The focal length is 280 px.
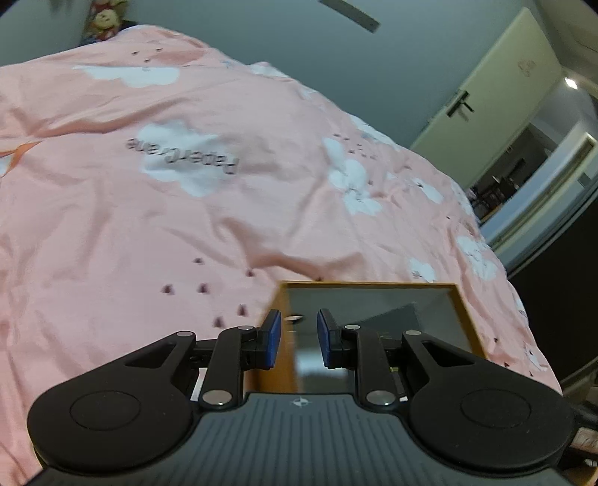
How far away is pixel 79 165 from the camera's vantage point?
0.260m

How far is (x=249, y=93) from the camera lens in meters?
0.440

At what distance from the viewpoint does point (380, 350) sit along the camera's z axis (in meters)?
0.085

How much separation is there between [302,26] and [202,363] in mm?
1945

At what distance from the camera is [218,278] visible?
0.313m

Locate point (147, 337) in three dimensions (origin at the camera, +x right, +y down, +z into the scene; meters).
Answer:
(-0.131, 0.076, 0.208)

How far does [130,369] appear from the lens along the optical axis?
0.213 feet

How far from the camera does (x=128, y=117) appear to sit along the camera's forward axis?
0.336 m

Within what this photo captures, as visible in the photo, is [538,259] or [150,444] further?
[538,259]

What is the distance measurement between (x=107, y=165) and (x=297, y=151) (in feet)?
0.953

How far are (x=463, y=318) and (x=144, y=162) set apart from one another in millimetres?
466

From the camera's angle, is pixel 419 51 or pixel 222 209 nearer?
pixel 222 209

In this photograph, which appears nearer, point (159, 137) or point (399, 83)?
point (159, 137)

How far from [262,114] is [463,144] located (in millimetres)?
2100

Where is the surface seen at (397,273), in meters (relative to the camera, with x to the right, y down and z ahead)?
(0.174, 0.041, 0.464)

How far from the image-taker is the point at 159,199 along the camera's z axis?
334mm

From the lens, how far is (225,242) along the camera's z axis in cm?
35.8

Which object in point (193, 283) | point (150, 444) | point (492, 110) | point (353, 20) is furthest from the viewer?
point (492, 110)

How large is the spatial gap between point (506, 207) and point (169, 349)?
12.060 feet

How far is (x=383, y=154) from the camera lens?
0.828 metres

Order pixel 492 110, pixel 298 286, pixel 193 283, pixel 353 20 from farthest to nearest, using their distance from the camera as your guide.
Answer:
pixel 492 110 → pixel 353 20 → pixel 193 283 → pixel 298 286

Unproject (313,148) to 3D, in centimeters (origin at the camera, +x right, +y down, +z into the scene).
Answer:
(2.6, -17.3, 45.6)

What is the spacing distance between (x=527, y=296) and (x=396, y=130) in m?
1.570
